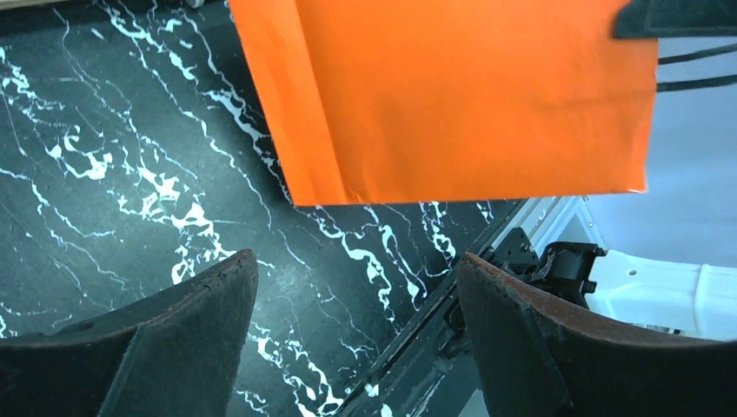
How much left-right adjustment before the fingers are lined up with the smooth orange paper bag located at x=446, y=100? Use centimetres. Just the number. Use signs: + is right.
5.7
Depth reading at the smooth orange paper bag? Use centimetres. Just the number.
24.1
